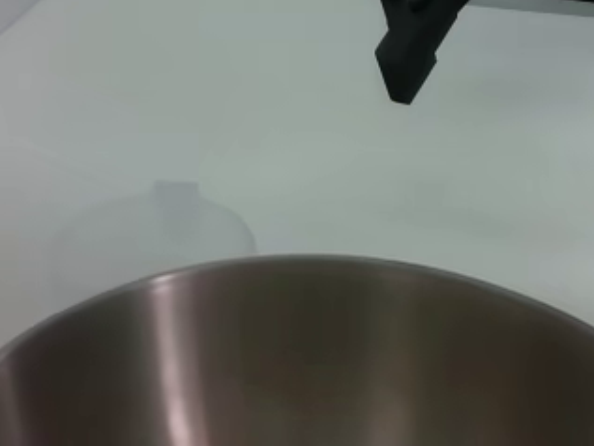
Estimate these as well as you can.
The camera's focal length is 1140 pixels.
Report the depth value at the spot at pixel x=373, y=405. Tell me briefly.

Maybe 37.4 cm.

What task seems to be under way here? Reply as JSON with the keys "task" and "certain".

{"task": "unclear, possibly handling kitchenware", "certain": false}

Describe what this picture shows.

A large, shiny metal container with a curved edge fills the bottom of the view, with a pale surface behind it, a faint whitish rounded shape at the left, and a dark angular piece at the top.

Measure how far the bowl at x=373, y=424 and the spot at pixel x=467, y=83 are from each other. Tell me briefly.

34.6 cm

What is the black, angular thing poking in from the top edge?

probably a gripper finger

